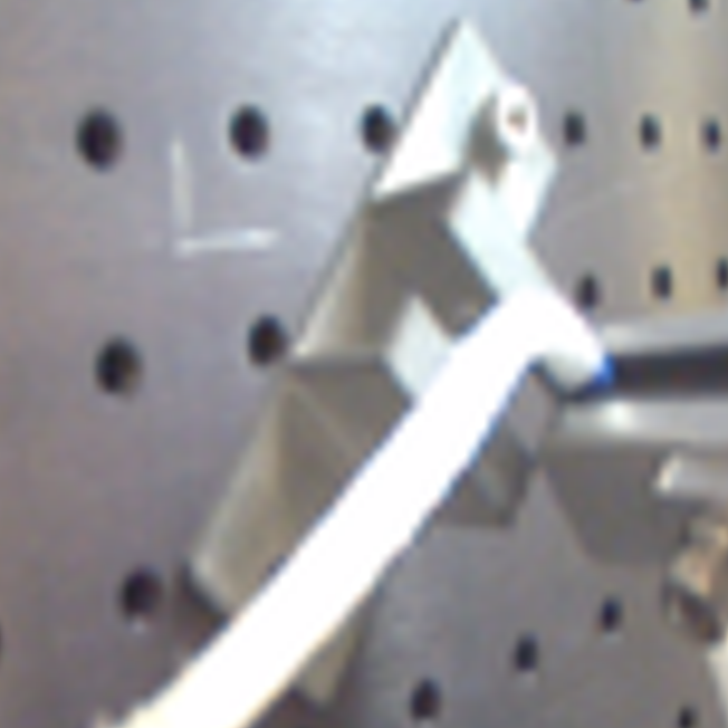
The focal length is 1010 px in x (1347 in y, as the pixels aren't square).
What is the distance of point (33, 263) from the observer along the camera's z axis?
0.130 metres

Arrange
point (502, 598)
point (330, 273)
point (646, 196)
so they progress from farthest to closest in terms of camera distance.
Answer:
point (646, 196)
point (502, 598)
point (330, 273)

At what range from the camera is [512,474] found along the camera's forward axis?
0.143 m

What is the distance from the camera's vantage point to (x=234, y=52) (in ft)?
0.491

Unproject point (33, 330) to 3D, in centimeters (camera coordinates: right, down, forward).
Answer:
(-4.4, -0.4, 13.0)

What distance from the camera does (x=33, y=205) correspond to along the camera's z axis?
130 millimetres

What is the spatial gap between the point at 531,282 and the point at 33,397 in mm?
71

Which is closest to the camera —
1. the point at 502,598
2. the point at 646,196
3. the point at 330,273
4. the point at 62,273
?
the point at 62,273

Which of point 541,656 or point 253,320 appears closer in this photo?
point 253,320

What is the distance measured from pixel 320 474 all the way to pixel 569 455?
0.043 metres

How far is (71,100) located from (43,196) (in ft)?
0.037

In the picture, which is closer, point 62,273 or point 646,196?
point 62,273

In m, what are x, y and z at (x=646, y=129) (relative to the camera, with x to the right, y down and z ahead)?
(0.062, -0.039, 0.213)

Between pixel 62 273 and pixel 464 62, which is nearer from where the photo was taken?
pixel 62 273

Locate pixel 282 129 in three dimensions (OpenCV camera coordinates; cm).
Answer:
(-1.3, -2.7, 15.4)

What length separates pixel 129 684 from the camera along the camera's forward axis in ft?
0.447

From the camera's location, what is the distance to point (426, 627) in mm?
168

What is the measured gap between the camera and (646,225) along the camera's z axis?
0.678ft

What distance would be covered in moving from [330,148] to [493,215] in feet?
0.102

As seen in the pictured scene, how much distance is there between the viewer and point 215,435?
146mm

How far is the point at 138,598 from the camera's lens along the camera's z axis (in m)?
0.147
